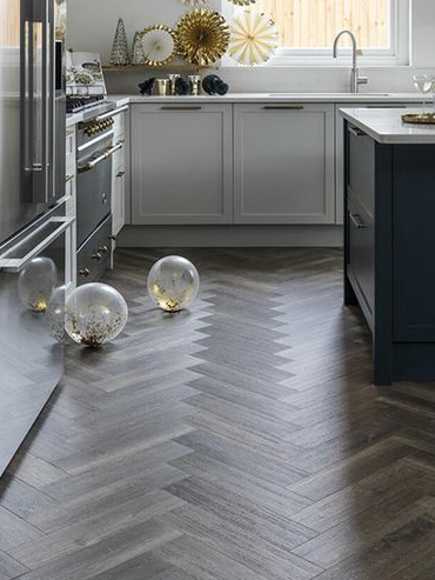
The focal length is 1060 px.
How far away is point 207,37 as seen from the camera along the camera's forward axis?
265 inches

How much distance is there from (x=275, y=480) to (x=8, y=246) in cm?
90

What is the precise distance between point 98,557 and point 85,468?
0.55 meters

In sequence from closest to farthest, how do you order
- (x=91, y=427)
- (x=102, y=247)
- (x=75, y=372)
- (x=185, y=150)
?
(x=91, y=427)
(x=75, y=372)
(x=102, y=247)
(x=185, y=150)

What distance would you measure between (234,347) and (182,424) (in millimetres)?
929

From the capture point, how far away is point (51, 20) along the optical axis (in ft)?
9.84

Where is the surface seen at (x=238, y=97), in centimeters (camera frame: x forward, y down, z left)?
(631, -115, -12)

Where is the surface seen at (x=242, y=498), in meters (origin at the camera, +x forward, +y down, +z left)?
(2.60, 0.51, -0.06)

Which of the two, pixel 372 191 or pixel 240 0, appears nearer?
pixel 372 191

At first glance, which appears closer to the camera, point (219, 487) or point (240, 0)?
point (219, 487)

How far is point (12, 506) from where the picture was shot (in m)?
2.57

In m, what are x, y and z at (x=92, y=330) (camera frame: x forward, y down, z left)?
(3.88, 0.15, 0.46)

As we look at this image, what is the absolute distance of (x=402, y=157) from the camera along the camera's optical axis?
3405 mm

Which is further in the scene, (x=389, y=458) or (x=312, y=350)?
(x=312, y=350)

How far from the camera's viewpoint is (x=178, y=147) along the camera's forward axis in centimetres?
638

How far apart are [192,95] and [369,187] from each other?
9.71 feet

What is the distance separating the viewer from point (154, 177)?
21.0ft

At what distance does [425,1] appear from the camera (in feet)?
22.0

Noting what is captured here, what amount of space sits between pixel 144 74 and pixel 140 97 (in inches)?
22.4

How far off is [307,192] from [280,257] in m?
0.47

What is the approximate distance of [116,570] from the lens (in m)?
2.22

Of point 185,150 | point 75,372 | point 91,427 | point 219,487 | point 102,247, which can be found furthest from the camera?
point 185,150

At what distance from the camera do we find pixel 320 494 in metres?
2.61
